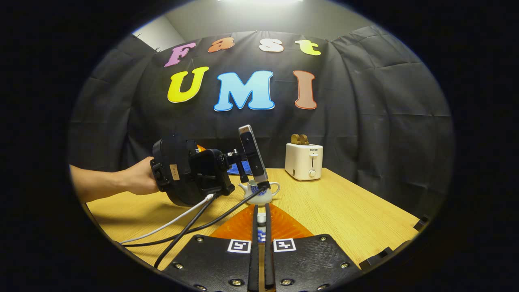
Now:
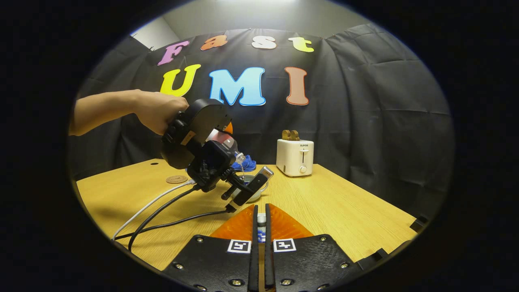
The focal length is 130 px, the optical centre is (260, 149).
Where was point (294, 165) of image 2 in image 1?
[304, 169]
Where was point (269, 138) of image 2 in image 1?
[277, 142]
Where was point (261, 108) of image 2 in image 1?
[270, 112]
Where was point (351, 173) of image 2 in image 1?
[358, 177]
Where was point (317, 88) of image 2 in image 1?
[325, 92]
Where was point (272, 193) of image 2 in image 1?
[282, 197]
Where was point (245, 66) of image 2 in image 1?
[253, 69]
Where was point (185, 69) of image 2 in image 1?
[193, 71]
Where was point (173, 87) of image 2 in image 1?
[181, 90]
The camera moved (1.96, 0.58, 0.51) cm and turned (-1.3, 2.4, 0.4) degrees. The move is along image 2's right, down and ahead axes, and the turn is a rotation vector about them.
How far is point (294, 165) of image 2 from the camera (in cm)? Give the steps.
Same point in image 1: (304, 169)
Lens distortion: small
Without the rotation = (304, 169) rotated by (1.3, -2.4, -0.4) degrees = (298, 165)
Parallax in x = 298 - 294 = 4 px, too small to triangulate
Estimated depth ≈ 51.6 cm
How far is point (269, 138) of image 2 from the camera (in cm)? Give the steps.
Same point in image 1: (277, 142)
Lens distortion: small
Without the rotation = (277, 142) rotated by (1.3, -2.4, -0.4) degrees = (271, 139)
Parallax in x = 271 - 269 = 2 px, too small to triangulate
Estimated depth ≈ 74.0 cm
